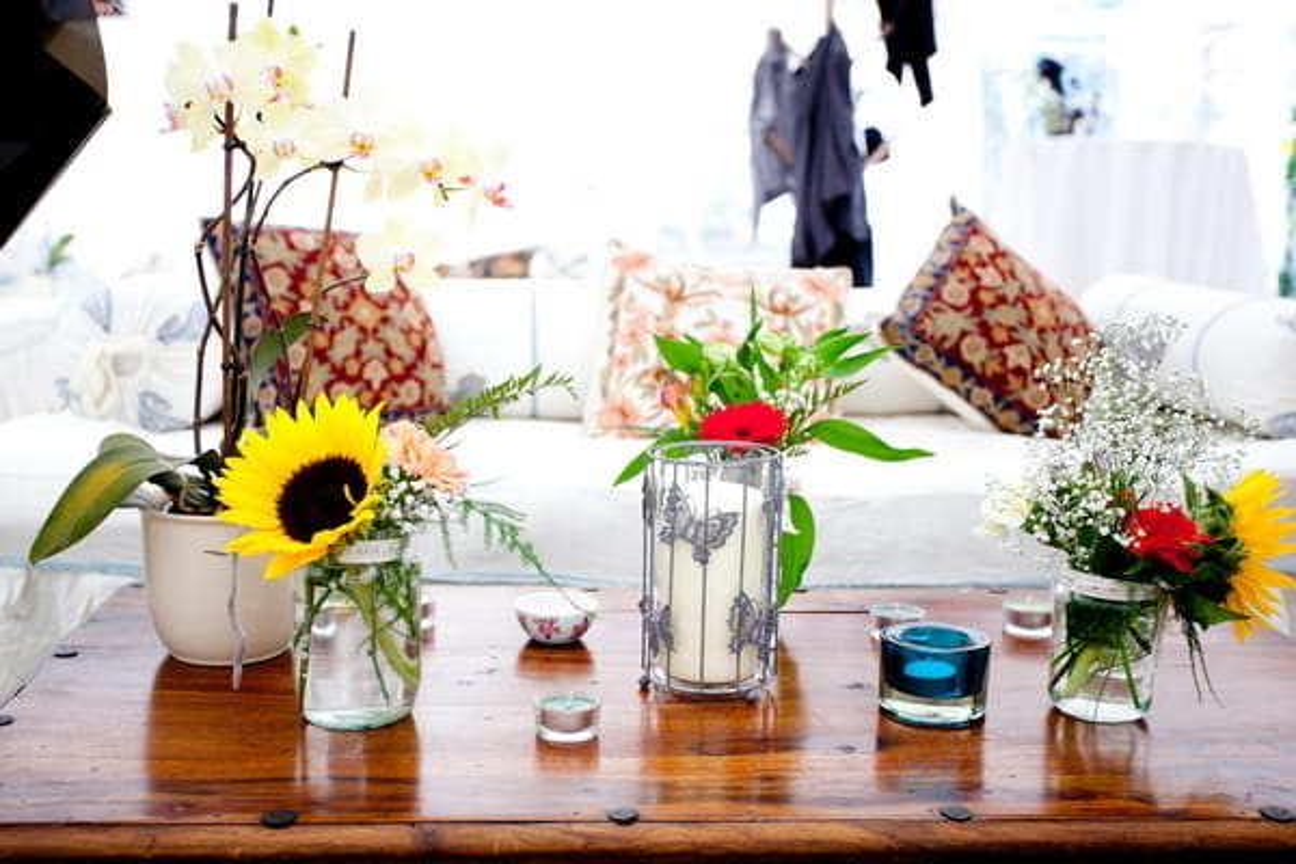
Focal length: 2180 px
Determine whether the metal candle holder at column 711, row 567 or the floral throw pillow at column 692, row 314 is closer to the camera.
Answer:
The metal candle holder is nearer the lens.
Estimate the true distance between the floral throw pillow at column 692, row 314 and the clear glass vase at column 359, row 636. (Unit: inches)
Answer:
About 53.9 inches, straight-line.
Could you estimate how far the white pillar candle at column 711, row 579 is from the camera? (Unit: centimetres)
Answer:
Its depth is about 192.2 centimetres.
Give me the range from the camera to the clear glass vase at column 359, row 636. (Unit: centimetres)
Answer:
The clear glass vase at column 359, row 636 sits about 183.7 centimetres away.
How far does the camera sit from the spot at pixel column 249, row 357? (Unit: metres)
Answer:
Maybe 2.020 metres.
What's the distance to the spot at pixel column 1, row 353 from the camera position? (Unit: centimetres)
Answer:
Maybe 381.7 centimetres.
